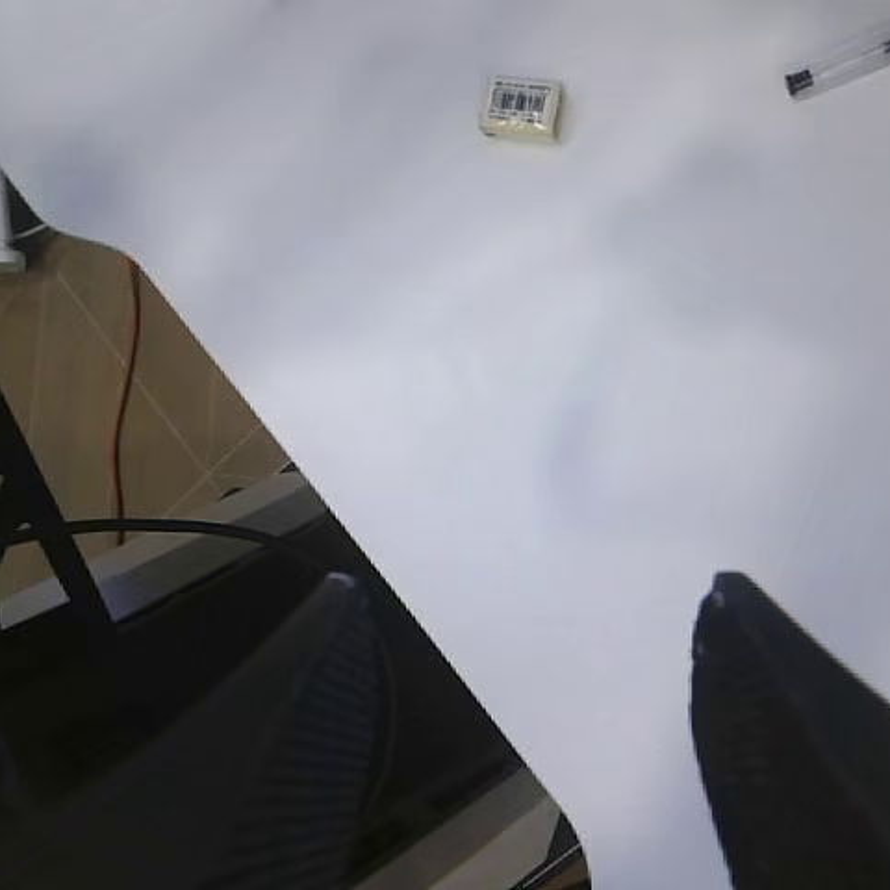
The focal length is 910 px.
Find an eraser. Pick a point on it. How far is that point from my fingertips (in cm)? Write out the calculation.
Where the fingertips would meet: pixel (527, 601), depth ≈ 12.1 cm
Eraser: pixel (523, 104), depth ≈ 37.7 cm
Ahead = object depth − fingertip depth = 37.7 − 12.1 = 25.6 cm
Right of the fingertips ≈ -0.4 cm
Down from the fingertips ≈ -15.2 cm
Total distance = √(ahead² + right² + down²) = √(25.6² + (-0.4)² + (-15.2)²) = 29.8 cm
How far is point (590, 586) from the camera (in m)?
0.365
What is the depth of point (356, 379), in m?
0.398
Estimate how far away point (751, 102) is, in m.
0.365
